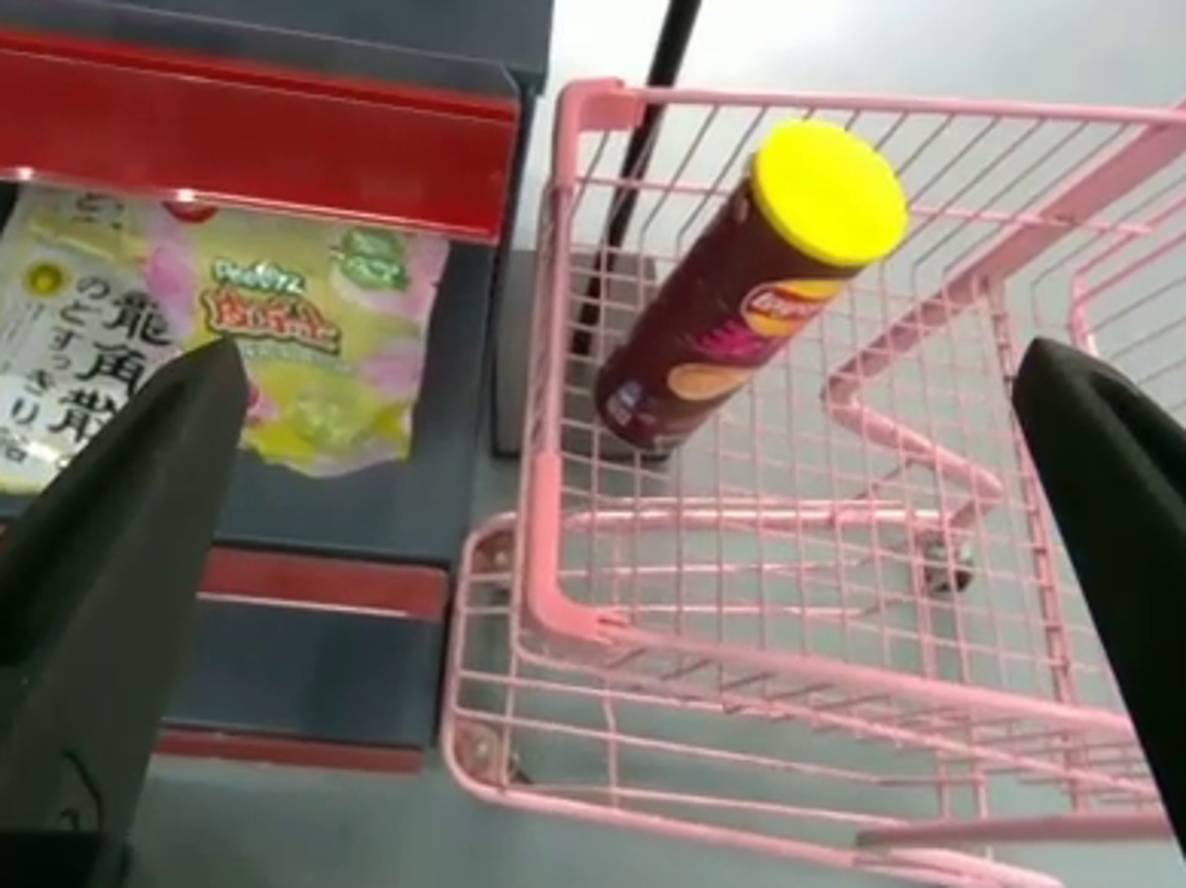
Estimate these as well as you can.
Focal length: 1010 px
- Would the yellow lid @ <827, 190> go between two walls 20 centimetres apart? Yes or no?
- yes
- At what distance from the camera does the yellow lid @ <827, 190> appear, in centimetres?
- approx. 40.9 centimetres
